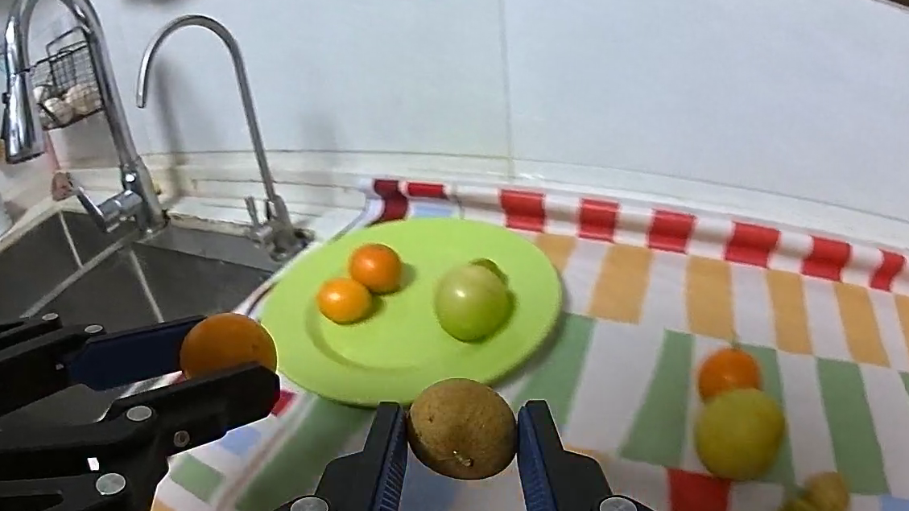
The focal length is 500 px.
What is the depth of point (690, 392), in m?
0.276
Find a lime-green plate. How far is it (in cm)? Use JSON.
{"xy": [398, 352], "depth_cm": 32.6}
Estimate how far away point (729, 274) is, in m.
0.371
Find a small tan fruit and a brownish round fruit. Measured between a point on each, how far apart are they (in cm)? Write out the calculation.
Small tan fruit: at (460, 424), depth ≈ 11.0 cm
Brownish round fruit: at (223, 340), depth ≈ 14.5 cm
Offset across the image ≈ 7.7 cm
Depth offset = 14.5 - 11.0 = 3.5 cm
Total distance = sqrt(offset across the image^2 + depth offset^2) = sqrt(7.7^2 + 3.5^2) = 8.5 cm
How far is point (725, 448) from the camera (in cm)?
20.6
